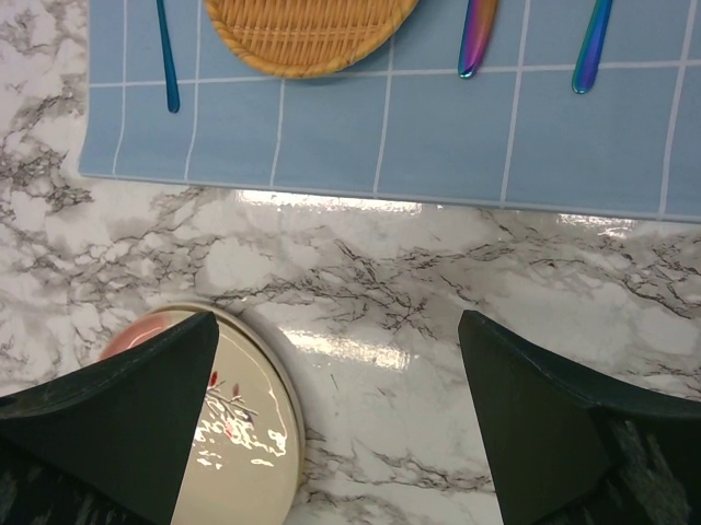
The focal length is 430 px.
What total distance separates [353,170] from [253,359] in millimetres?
161

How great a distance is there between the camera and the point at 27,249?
17.78 inches

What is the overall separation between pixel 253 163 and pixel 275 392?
175mm

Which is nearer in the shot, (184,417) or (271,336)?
(184,417)

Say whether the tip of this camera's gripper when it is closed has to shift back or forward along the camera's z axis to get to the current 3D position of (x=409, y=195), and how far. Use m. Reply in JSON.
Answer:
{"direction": "forward", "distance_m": 0.137}

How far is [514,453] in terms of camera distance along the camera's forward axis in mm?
100

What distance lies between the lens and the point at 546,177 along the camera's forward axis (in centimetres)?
25.5

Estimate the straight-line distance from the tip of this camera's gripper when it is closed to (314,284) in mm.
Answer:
177

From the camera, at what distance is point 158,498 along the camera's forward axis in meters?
0.105

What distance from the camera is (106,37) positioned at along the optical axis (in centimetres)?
37.9

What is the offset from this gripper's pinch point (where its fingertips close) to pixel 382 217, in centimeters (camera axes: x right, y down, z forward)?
(2.6, -5.3, 15.1)

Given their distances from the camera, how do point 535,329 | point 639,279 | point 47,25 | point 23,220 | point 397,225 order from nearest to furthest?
1. point 639,279
2. point 535,329
3. point 397,225
4. point 47,25
5. point 23,220

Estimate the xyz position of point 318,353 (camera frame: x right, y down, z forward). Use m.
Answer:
(-0.027, 0.068, 0.329)

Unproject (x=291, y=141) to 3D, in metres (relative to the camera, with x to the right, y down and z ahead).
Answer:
(-0.045, -0.091, 0.317)

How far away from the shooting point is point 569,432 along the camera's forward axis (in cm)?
7.4

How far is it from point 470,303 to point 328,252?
10.8 centimetres

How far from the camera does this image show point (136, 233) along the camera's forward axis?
0.390m

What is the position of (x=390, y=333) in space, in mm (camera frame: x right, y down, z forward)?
(26, 48, 306)

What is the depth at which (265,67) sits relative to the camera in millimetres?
294

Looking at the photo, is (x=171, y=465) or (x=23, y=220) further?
(x=23, y=220)

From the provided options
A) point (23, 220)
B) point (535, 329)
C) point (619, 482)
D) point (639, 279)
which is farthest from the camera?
point (23, 220)

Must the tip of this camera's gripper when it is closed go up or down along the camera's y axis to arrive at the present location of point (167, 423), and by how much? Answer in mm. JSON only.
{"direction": "down", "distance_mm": 21}

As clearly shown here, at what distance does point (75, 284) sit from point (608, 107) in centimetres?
47.6

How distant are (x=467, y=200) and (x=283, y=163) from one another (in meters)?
0.138

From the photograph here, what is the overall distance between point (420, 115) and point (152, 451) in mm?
246

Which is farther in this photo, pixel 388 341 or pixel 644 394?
pixel 388 341

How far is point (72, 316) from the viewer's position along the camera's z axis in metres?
0.434
